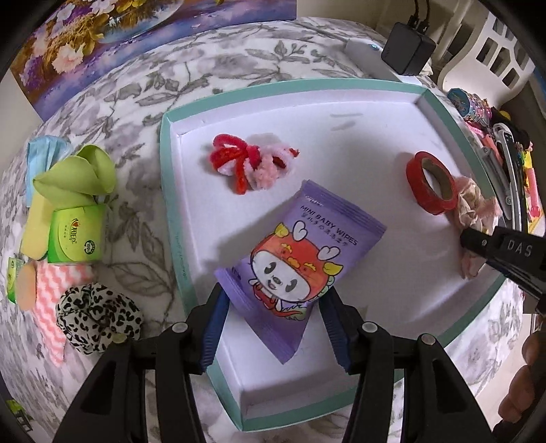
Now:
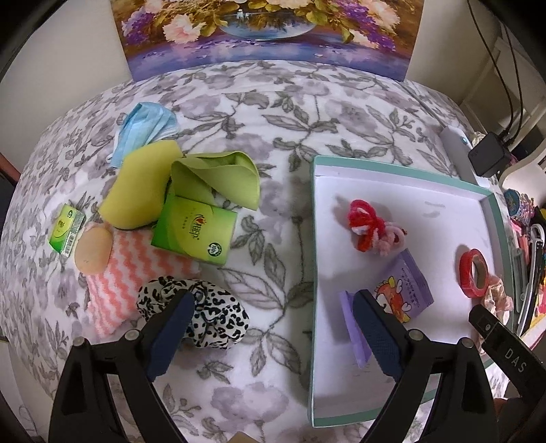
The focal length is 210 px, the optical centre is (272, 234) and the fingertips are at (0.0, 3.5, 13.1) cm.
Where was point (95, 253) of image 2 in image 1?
[26, 288]
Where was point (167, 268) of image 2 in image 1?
[71, 281]
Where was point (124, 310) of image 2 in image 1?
[58, 333]
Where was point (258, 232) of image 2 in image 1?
[133, 216]
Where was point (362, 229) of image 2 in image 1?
[230, 167]
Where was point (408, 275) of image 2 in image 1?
[316, 210]
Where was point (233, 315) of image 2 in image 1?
[122, 310]
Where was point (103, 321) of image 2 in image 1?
[52, 351]
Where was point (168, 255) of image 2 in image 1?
[69, 268]
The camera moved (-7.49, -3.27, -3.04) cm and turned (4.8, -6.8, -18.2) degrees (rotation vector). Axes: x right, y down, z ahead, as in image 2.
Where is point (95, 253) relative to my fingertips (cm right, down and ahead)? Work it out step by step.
Match in image 1: (26, 288)
Lens distortion: too large to triangulate
Depth ≈ 14.0 cm
Right of the camera ≈ -16.1 cm
Down from the camera ≈ 1.7 cm
From the fingertips = (right, down, depth) - fingertips = (-16.1, 1.7, 14.0) - (0.0, 3.5, 13.1) = (-16.1, -1.8, 0.9) cm
Between the fingers? no
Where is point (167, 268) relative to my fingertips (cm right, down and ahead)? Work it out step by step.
Match in image 1: (71, 281)
Lens distortion: too large to triangulate
Depth ≈ 16.4 cm
Right of the camera ≈ -9.1 cm
Down from the camera ≈ 3.0 cm
From the fingertips = (right, down, depth) - fingertips = (-9.1, 3.0, 16.4) - (0.0, 3.5, 13.1) = (-9.1, -0.5, 3.3) cm
Between the fingers? no
